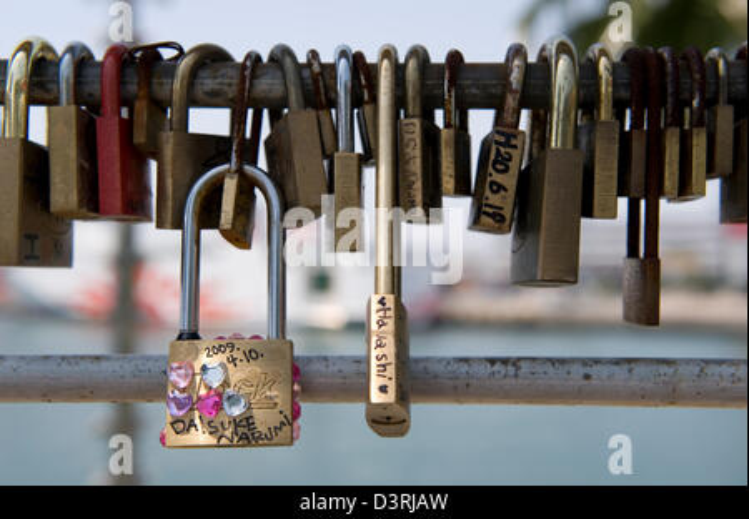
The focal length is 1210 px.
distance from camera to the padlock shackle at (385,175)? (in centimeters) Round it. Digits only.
40

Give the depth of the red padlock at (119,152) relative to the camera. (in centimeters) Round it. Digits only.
41

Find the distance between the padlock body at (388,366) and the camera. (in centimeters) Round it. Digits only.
38

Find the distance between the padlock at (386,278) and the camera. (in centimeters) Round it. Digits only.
39

